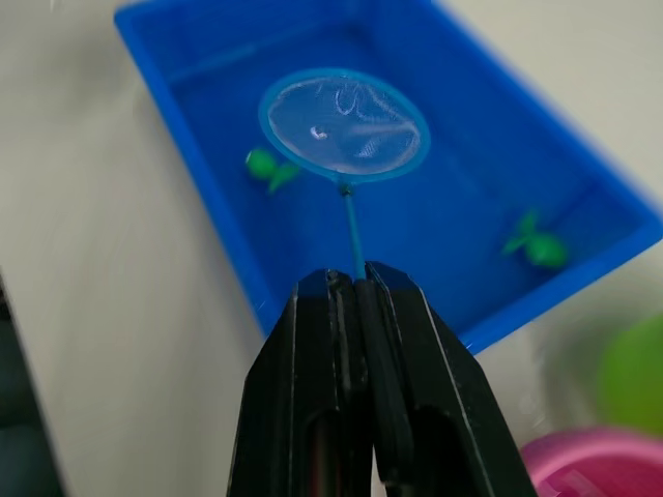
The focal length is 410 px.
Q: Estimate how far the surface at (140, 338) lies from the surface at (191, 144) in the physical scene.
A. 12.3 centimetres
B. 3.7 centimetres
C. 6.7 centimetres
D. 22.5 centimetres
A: A
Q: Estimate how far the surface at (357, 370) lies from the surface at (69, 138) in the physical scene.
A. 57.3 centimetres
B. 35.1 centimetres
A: B
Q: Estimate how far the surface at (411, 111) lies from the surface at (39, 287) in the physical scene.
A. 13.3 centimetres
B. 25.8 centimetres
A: B
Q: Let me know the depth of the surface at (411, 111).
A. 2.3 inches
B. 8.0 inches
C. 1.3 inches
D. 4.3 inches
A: B
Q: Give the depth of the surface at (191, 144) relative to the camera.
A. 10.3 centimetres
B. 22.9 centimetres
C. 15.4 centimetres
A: B
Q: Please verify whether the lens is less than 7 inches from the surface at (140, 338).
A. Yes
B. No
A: B
